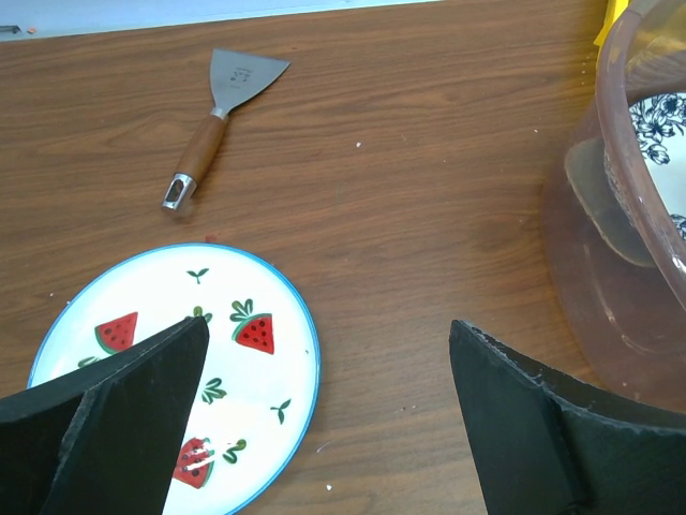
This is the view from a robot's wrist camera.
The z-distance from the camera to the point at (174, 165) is 0.406 meters.
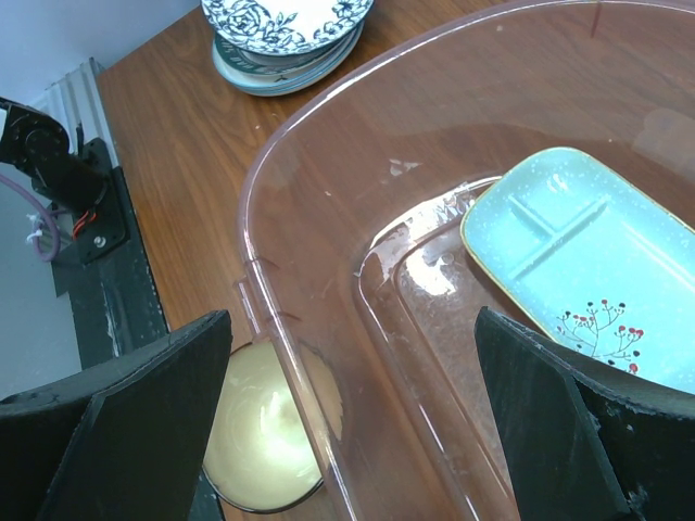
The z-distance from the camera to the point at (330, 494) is 0.213 meters.
